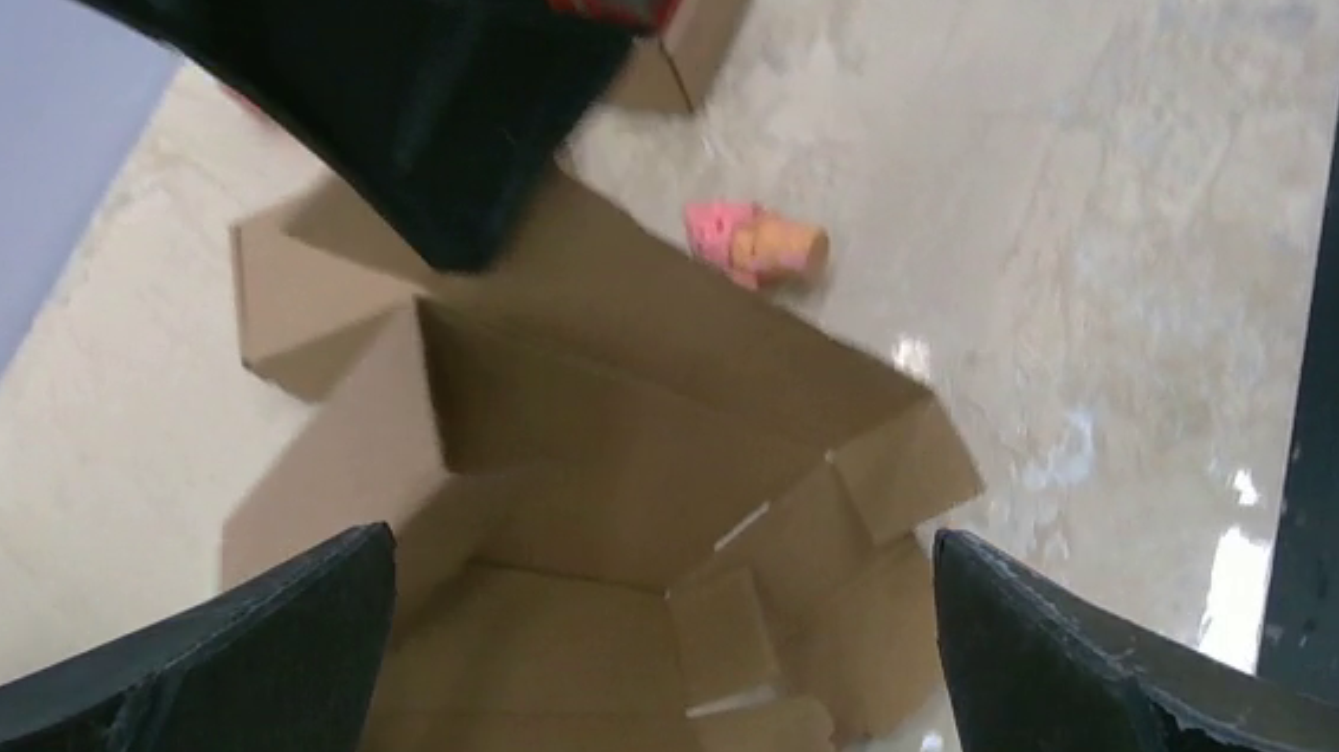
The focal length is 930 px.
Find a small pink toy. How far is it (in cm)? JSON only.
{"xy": [746, 240], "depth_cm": 42.9}
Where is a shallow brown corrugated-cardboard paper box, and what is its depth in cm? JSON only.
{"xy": [651, 493], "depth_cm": 30.5}
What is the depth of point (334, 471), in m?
0.209
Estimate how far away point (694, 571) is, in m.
0.364
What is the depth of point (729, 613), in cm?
35.5
